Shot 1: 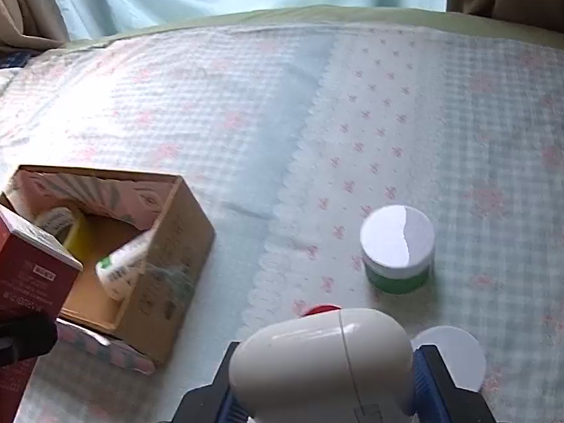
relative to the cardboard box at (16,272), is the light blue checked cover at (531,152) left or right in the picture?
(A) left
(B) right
(B) right
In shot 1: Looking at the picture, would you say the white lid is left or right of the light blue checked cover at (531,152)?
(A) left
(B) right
(A) left
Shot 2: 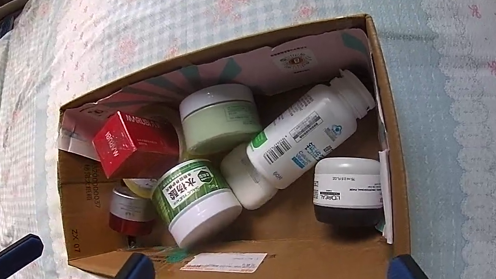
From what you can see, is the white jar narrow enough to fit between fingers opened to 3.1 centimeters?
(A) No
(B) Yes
(A) No
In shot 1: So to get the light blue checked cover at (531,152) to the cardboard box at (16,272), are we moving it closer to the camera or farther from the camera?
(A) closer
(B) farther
(A) closer
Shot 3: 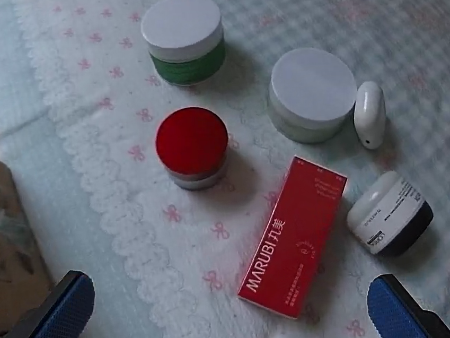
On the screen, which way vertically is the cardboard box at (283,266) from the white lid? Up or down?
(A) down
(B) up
(A) down
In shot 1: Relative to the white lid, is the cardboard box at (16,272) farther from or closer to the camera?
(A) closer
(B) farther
(A) closer
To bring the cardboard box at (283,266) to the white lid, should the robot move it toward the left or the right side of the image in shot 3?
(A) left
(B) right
(A) left
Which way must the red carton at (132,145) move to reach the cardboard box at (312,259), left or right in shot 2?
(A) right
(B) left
(A) right
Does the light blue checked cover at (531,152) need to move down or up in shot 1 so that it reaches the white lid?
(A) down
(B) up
(A) down
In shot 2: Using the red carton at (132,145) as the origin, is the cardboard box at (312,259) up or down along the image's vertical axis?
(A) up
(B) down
(B) down
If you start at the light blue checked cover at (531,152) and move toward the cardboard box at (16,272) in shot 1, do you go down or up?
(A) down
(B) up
(A) down
